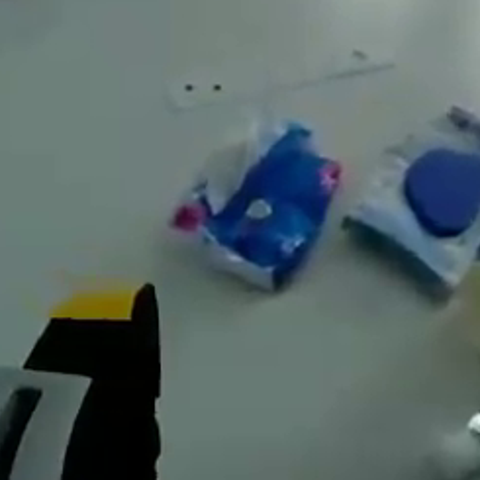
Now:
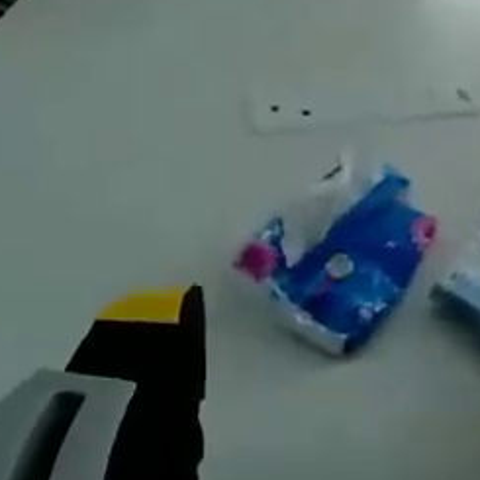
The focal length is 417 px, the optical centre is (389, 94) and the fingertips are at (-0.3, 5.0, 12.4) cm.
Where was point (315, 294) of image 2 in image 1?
[241, 235]
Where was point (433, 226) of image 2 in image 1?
[338, 169]
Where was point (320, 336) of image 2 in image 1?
[251, 272]
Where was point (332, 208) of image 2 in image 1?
[244, 162]
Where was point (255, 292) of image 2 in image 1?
[190, 242]
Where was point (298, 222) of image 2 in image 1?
[218, 178]
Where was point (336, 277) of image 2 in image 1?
[257, 219]
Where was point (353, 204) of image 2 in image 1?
[262, 156]
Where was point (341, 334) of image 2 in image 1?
[268, 267]
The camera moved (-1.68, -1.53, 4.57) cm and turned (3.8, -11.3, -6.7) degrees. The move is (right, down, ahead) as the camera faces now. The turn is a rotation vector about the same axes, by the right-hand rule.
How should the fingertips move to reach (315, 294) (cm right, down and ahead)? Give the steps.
Same point in image 1: (241, 235)
Lens distortion: too large to triangulate
Depth ≈ 23.5 cm
Right of the camera ≈ -4.6 cm
Down from the camera ≈ 12.4 cm
From the fingertips = (right, down, depth) − fingertips = (-4.6, 12.4, 23.5) − (-0.3, 5.0, 12.4) = (-4.3, 7.4, 11.1) cm
Would closing now pinch that exact spot? no
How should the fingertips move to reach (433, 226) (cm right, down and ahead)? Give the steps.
Same point in image 1: (338, 169)
Lens distortion: too large to triangulate
Depth ≈ 30.2 cm
Right of the camera ≈ 3.3 cm
Down from the camera ≈ 9.9 cm
From the fingertips = (right, down, depth) − fingertips = (3.3, 9.9, 30.2) − (-0.3, 5.0, 12.4) = (3.6, 4.9, 17.8) cm
Would closing now pinch that exact spot? no
